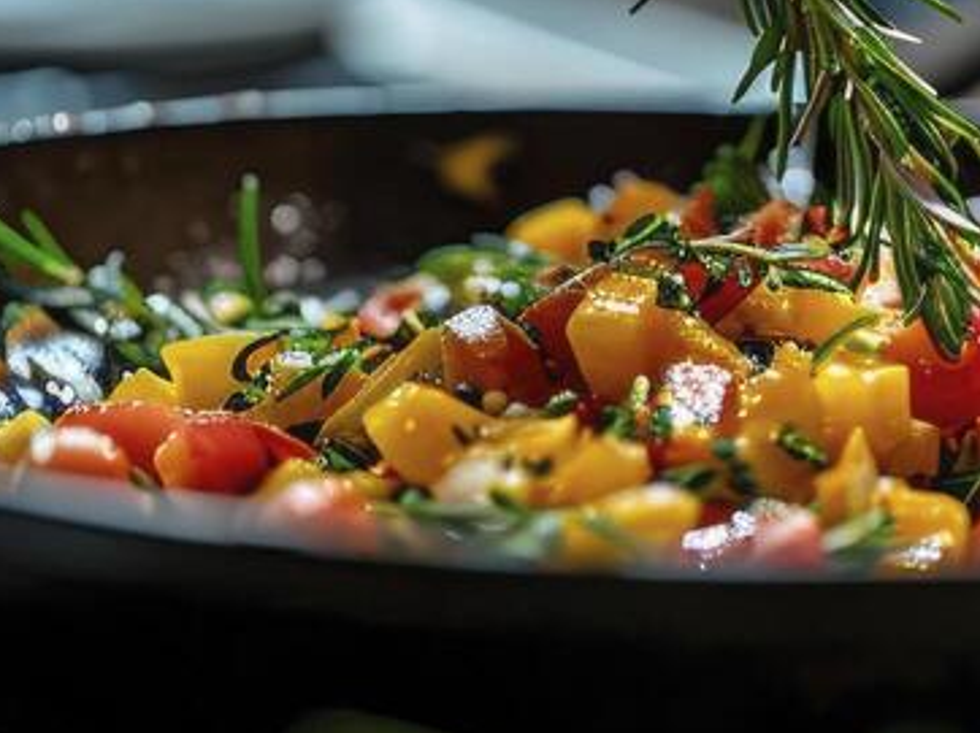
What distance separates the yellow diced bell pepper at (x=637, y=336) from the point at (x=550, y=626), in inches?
I get 4.8 inches.
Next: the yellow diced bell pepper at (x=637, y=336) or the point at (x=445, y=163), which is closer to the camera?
the yellow diced bell pepper at (x=637, y=336)
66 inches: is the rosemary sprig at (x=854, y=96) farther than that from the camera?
No
